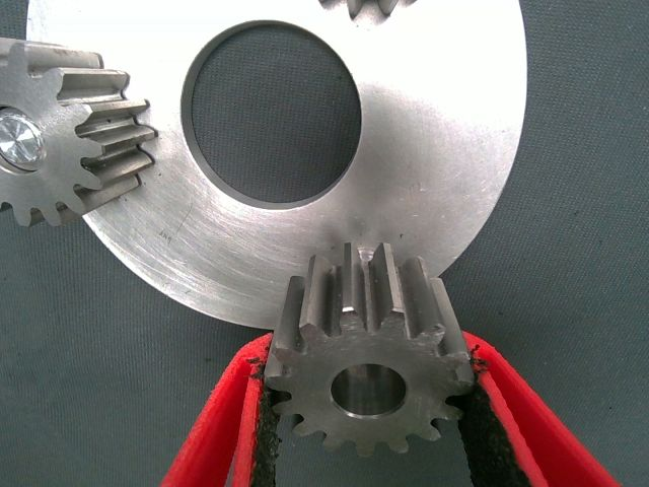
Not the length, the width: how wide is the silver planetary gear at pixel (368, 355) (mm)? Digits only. 40
